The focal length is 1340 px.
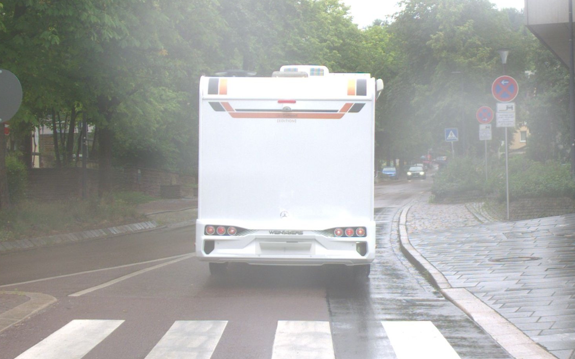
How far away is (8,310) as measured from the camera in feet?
46.6

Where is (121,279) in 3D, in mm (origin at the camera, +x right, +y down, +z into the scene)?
(-2216, 1320, 17891)

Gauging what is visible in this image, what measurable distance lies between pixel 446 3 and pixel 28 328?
65.9 metres

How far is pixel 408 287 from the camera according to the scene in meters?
16.9

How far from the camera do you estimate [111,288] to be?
1685 cm

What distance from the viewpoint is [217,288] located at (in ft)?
54.1

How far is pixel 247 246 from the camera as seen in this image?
16.3 meters

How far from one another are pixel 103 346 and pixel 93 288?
581 cm

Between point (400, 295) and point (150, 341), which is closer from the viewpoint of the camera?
point (150, 341)

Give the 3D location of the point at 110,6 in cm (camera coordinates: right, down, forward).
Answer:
(-364, -352, 2760)

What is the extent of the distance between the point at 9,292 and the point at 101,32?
14.0 metres

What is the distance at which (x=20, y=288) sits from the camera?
1704 cm

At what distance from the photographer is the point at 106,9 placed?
26547 mm

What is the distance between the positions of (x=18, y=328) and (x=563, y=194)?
1911cm

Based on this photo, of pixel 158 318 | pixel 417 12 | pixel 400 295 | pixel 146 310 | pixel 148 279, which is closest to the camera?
pixel 158 318

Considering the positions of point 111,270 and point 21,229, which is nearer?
point 111,270

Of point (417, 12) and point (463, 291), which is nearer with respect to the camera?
point (463, 291)

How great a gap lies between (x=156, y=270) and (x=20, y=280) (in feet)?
7.14

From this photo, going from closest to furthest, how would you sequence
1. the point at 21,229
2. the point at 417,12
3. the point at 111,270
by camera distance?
1. the point at 111,270
2. the point at 21,229
3. the point at 417,12

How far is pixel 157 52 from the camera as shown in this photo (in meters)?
32.9

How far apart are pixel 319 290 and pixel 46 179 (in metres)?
34.9

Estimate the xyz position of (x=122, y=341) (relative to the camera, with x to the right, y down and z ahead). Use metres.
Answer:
(-1.43, 1.40, 11.67)

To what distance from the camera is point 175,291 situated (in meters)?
16.6
